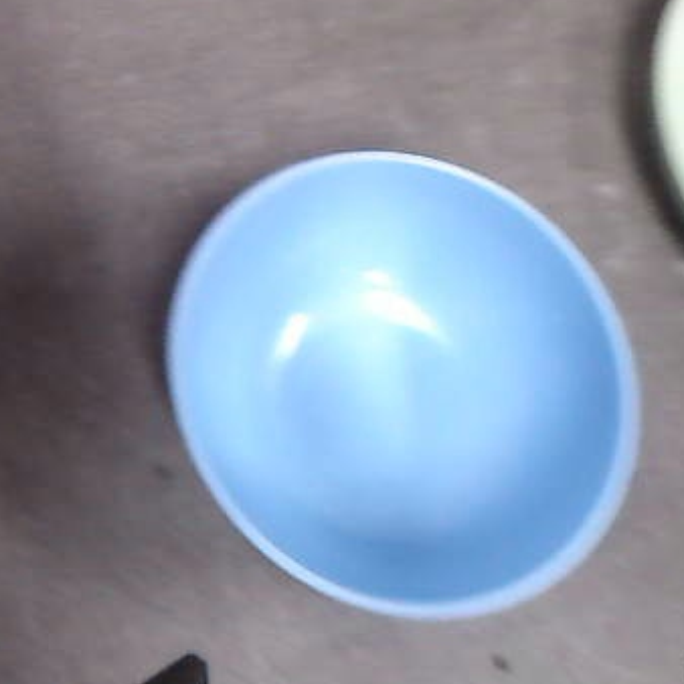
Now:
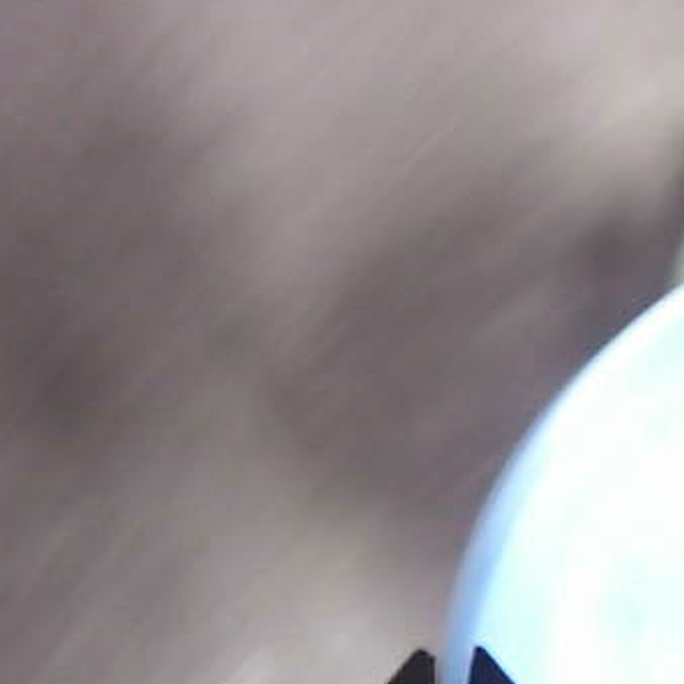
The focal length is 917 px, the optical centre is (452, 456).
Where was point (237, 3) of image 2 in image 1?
out of view
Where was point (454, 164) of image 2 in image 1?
out of view
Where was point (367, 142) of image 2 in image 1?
out of view
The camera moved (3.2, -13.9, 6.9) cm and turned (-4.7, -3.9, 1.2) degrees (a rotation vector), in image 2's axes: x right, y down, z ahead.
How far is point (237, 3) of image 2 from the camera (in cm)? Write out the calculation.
In image 1: out of view, so can't triangulate
Depth: about 27.3 cm
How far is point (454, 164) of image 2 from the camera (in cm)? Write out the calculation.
In image 1: out of view, so can't triangulate
Depth: about 28.4 cm
